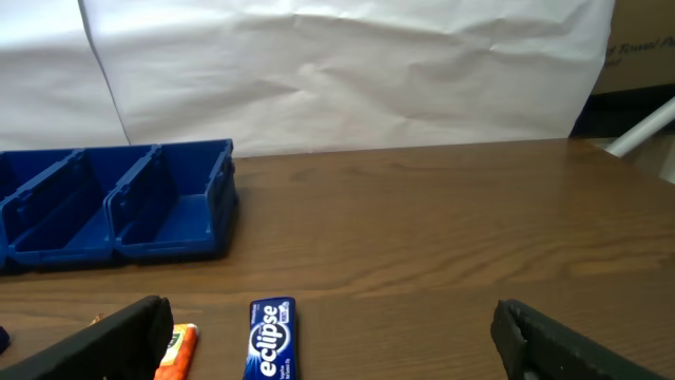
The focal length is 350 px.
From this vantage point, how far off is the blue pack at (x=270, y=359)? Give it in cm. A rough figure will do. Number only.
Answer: 25
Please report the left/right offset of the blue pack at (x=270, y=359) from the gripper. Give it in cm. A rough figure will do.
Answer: left 5
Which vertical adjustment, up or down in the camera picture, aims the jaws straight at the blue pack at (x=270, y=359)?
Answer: down
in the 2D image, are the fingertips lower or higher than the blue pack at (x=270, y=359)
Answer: higher
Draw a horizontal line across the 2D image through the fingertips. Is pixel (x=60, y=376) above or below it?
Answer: below
